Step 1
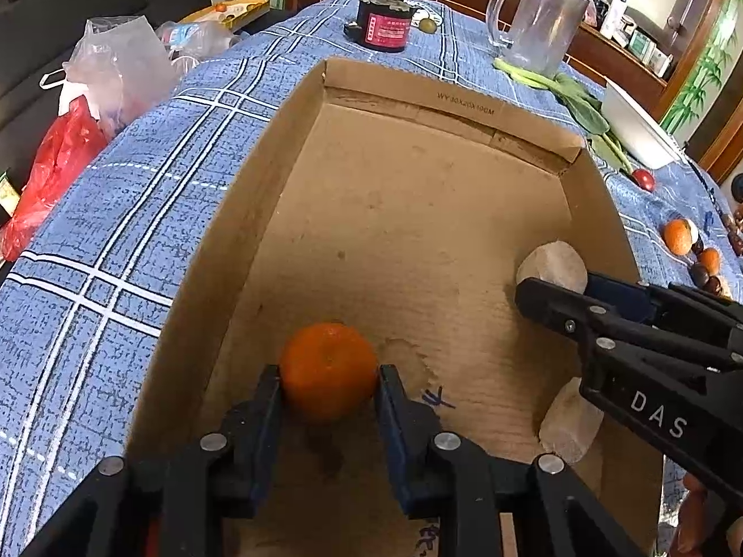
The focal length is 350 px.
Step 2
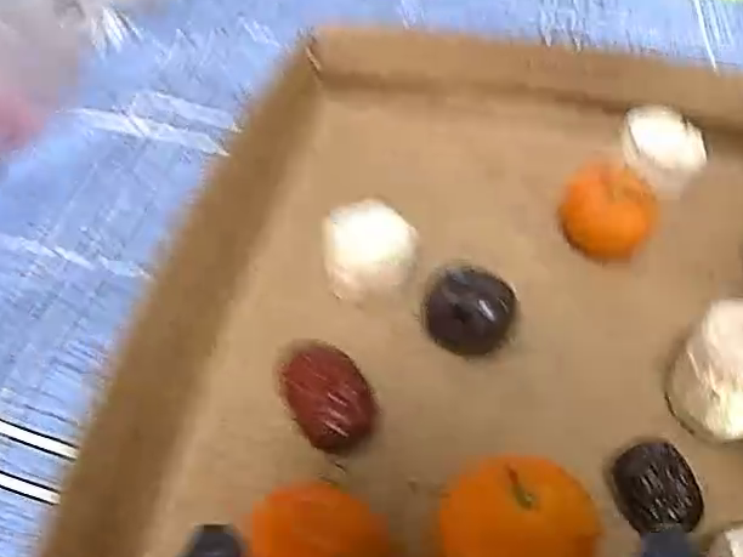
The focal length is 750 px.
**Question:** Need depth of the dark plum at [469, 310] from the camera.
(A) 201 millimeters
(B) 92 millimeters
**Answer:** A

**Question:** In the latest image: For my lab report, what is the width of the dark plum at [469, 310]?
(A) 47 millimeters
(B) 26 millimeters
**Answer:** B

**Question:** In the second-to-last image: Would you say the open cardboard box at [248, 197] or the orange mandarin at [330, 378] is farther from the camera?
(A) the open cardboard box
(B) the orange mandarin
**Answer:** A

